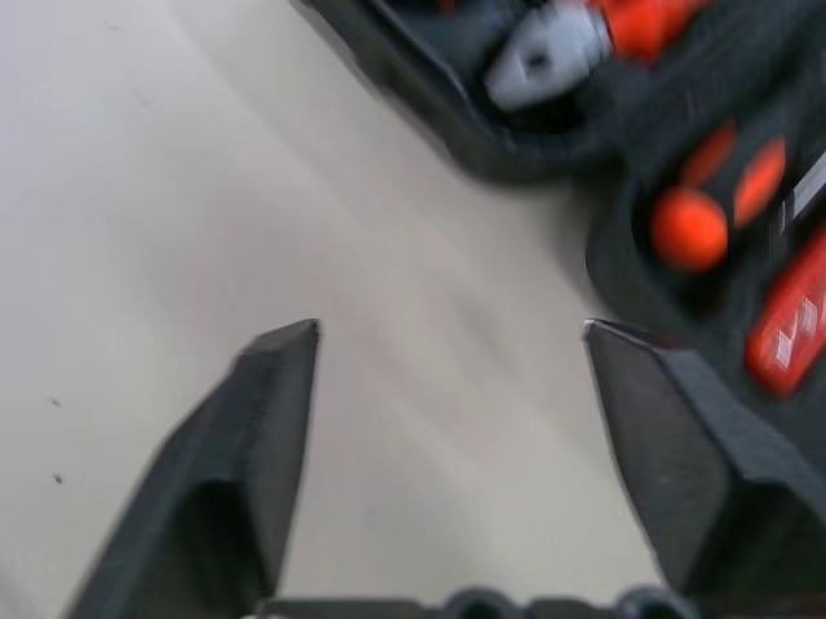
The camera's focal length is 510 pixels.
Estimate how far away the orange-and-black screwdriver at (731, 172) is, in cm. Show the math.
Actual size ≈ 2.7 cm
Edge pixels: (702, 146), (768, 205)
Apparent size = √((768 - 702)² + (205 - 146)²) = 89 px
Distance from the camera = focal length · actual size / apparent size = 510 · 2.7 / 89 = 15.5 cm
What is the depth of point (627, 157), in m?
0.143
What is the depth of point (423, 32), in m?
0.141
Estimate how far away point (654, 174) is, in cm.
14.5
